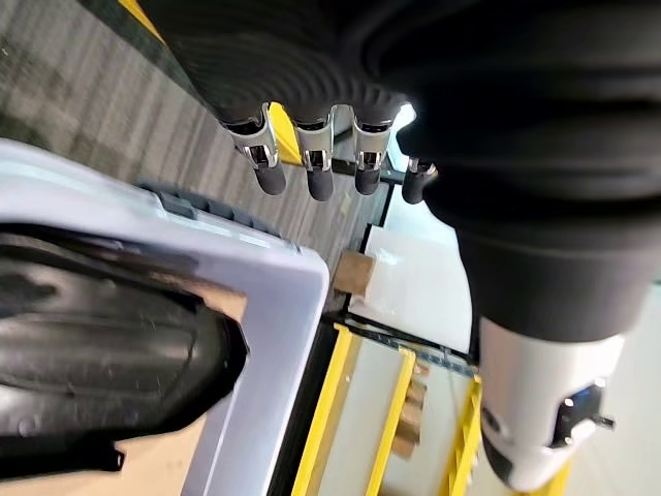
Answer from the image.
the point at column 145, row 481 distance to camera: 308 mm
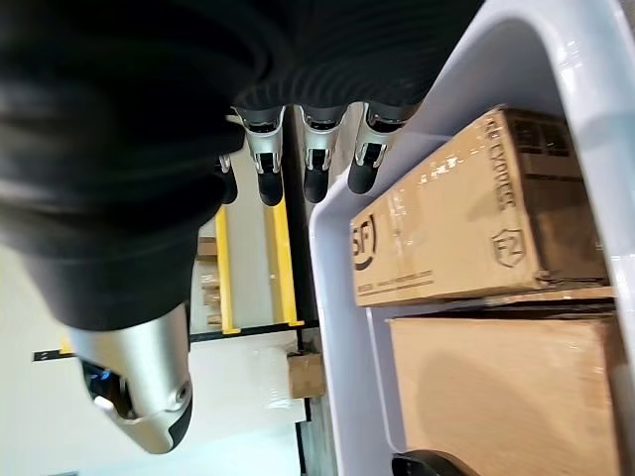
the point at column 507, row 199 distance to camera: 223 mm
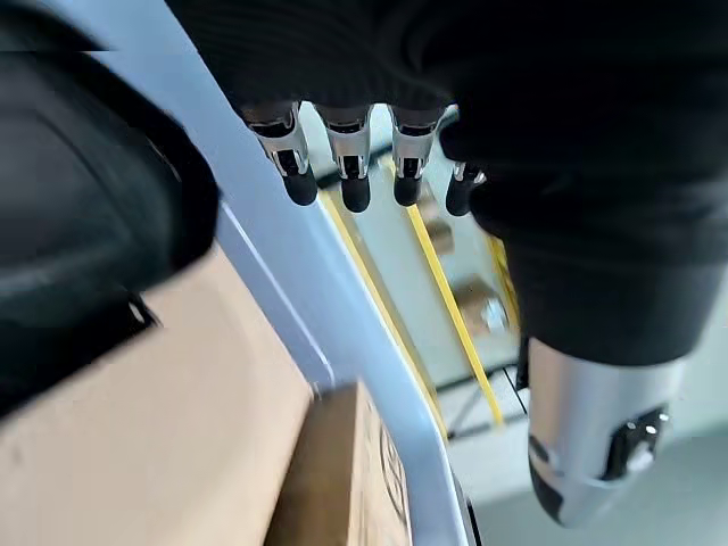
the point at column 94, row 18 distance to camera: 224 mm
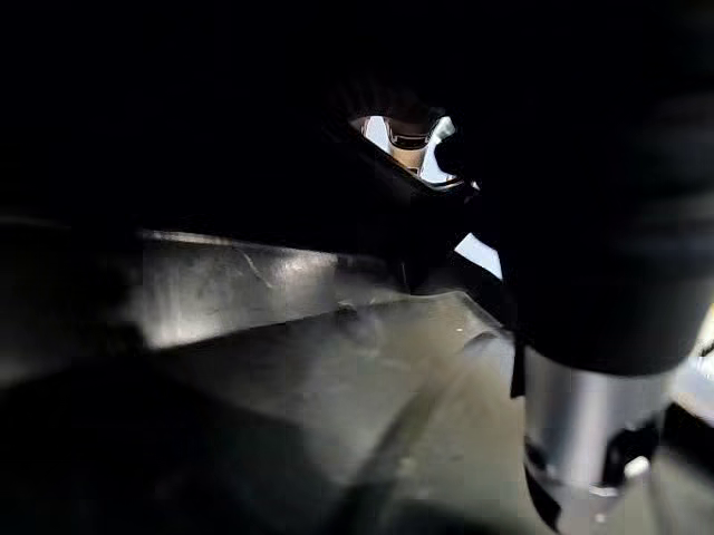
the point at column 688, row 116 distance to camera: 38 mm
